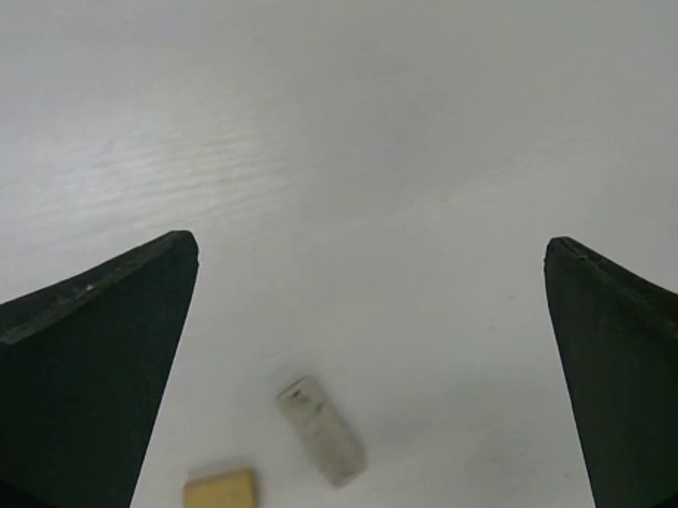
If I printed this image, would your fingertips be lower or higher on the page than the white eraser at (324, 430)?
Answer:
Higher.
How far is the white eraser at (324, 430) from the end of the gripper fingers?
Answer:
Roughly 18.4 centimeters.
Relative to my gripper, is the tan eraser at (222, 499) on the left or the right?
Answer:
Left.
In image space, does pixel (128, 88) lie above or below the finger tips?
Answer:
Above.
